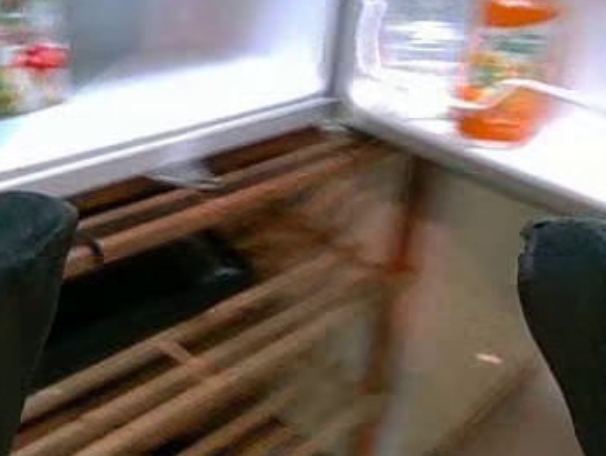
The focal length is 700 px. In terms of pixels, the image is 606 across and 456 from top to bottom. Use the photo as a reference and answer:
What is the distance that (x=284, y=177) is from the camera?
57.6cm

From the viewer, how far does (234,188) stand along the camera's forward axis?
552mm

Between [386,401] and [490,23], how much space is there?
56.2 cm

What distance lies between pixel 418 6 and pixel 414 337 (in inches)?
18.63

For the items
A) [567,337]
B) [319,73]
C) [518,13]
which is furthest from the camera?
[319,73]

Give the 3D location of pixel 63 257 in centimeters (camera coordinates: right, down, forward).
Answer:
(-3.3, 0.4, 9.4)

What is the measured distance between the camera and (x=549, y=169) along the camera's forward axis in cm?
46.0

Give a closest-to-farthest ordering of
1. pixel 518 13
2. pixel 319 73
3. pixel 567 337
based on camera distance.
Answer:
pixel 567 337
pixel 518 13
pixel 319 73

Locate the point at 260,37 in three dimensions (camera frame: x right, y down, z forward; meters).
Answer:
(-0.043, -0.191, 0.689)

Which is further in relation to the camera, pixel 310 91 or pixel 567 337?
pixel 310 91

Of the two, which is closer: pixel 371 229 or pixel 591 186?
pixel 591 186

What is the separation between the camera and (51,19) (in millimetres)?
514

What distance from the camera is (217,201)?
20.90 inches

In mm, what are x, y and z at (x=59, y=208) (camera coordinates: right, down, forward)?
(-34, -3, 94)

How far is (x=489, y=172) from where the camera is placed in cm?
48.9

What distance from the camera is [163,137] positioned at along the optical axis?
536mm

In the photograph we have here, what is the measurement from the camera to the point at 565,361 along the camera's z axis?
0.10 metres

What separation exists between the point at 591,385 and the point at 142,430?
53.7cm

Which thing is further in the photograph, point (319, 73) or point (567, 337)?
point (319, 73)

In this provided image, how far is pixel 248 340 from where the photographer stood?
684 mm

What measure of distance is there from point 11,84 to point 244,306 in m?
0.29

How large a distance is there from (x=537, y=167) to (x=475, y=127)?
0.05 metres

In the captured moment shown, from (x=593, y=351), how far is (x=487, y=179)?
1.378 feet
